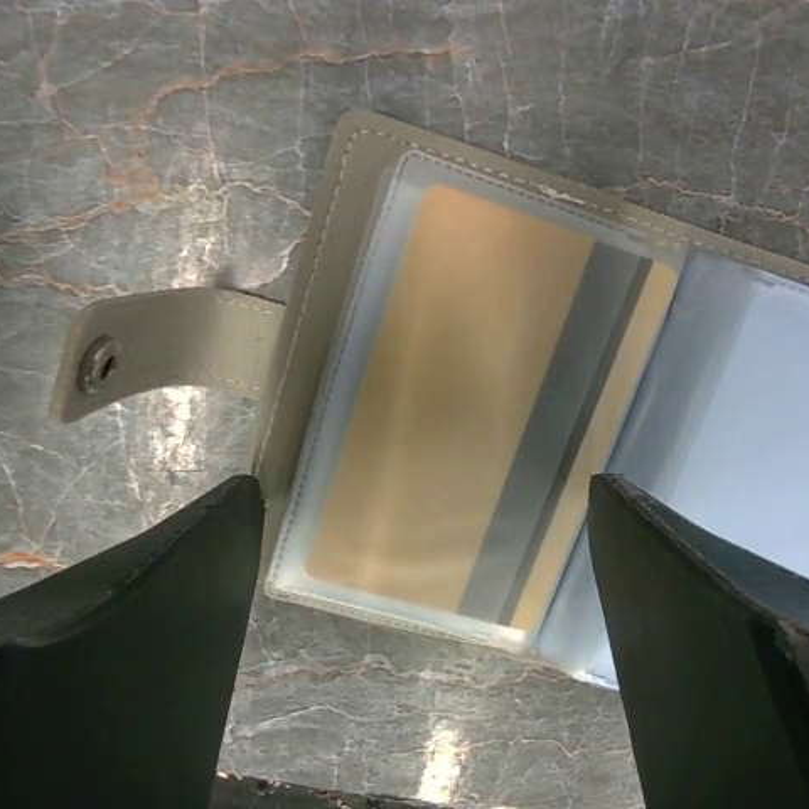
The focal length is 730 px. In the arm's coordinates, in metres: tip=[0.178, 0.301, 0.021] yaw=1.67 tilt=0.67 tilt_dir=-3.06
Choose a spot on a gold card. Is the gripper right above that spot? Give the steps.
Gold card: at (462, 388)
Spot straight below the gripper: (425, 483)
Gap right in the picture ≈ 0.008 m
Gap up in the picture ≈ 0.020 m
Picture right, in the arm's axes = (cos(yaw), sin(yaw)) = (cos(1.67), sin(1.67)) = (-0.099, 0.995)
Picture up, in the arm's axes = (-sin(yaw), cos(yaw)) = (-0.995, -0.099)
Move = gap right · picture right + gap up · picture up = 0.008 · (-0.099, 0.995) + 0.020 · (-0.995, -0.099) = (-0.021, 0.006) m
New position = tip + move = (0.178, 0.301) + (-0.021, 0.006) = (0.157, 0.307) m
Length of the move = √((-0.021)² + 0.006²) = 0.022 m
Lined up (within 0.02 m)? 0.022 ≥ 0.02, so no
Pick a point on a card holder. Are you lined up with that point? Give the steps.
Card holder: at (664, 321)
Spot straight below the gripper: (425, 483)
Gap right in the picture ≈ 0.049 m
Gap up in the picture ≈ 0.034 m
Picture right, in the arm's axes = (cos(yaw), sin(yaw)) = (cos(1.67), sin(1.67)) = (-0.099, 0.995)
Picture up, in the arm's axes = (-sin(yaw), cos(yaw)) = (-0.995, -0.099)
Move = gap right · picture right + gap up · picture up = 0.049 · (-0.099, 0.995) + 0.034 · (-0.995, -0.099) = (-0.039, 0.045) m
New position = tip + move = (0.178, 0.301) + (-0.039, 0.045) = (0.139, 0.346) m
Length of the move = √((-0.039)² + 0.045²) = 0.060 m
Lined up (within 0.02 m)? 0.060 ≥ 0.02, so no
